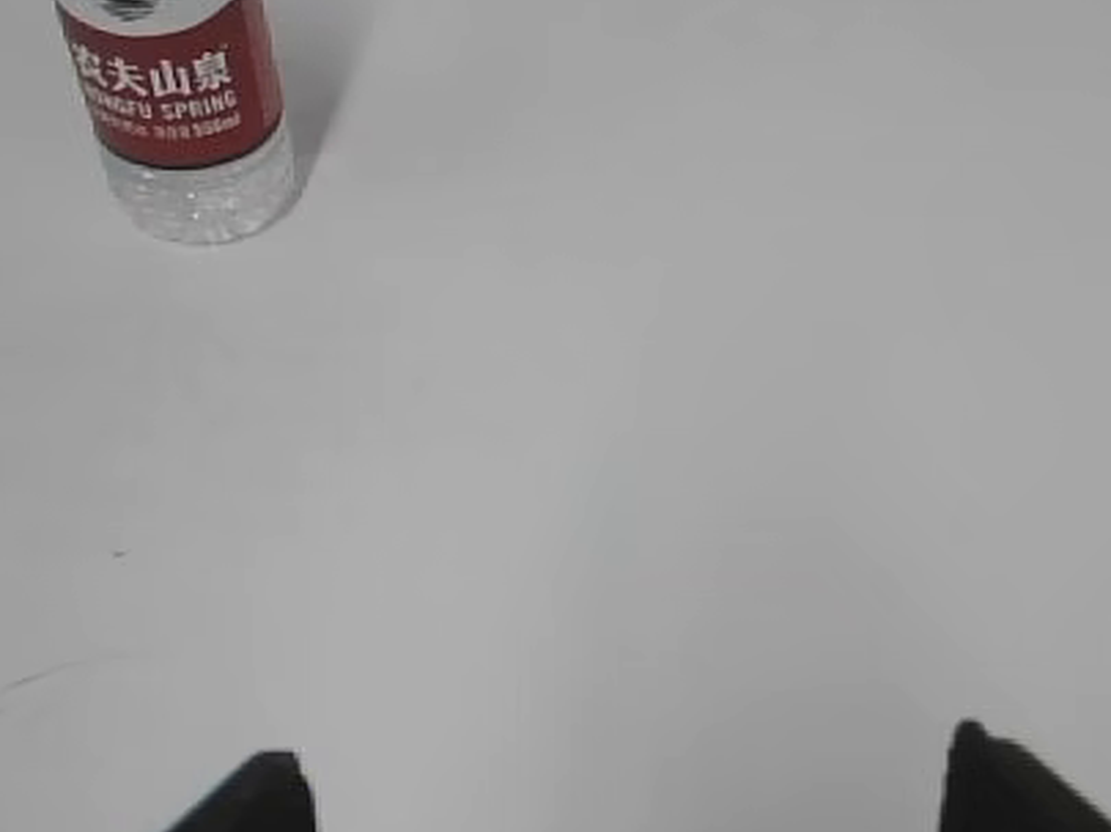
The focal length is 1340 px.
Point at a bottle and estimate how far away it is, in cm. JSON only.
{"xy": [165, 86], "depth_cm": 43.4}
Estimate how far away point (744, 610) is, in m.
0.40
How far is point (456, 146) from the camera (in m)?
0.52
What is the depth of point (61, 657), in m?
0.38
